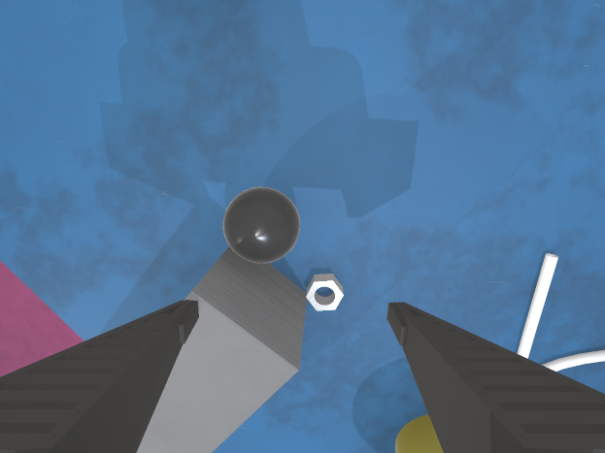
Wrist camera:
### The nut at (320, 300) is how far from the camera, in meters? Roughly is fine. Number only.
0.19

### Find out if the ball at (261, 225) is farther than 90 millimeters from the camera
Yes.

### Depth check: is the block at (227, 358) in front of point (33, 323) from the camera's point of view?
Yes.

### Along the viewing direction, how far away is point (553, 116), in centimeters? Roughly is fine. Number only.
16

